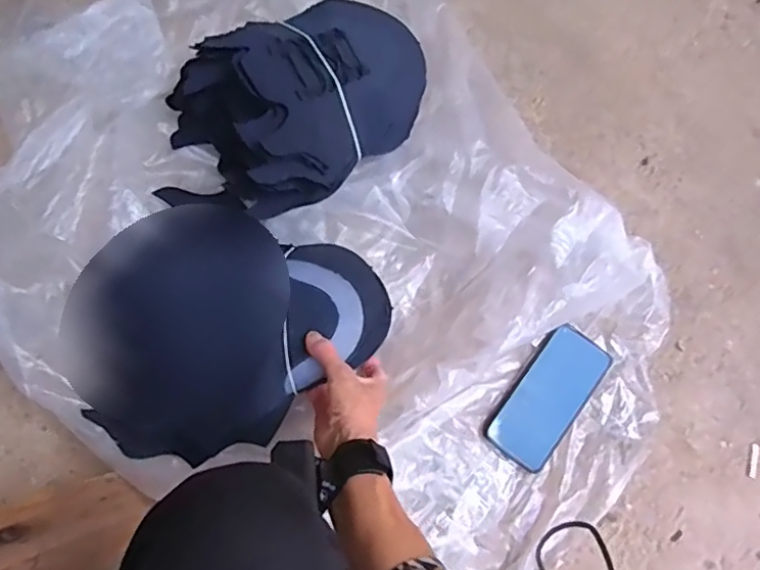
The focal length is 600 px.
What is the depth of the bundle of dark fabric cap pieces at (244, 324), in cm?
62.8
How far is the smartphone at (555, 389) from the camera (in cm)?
67.4
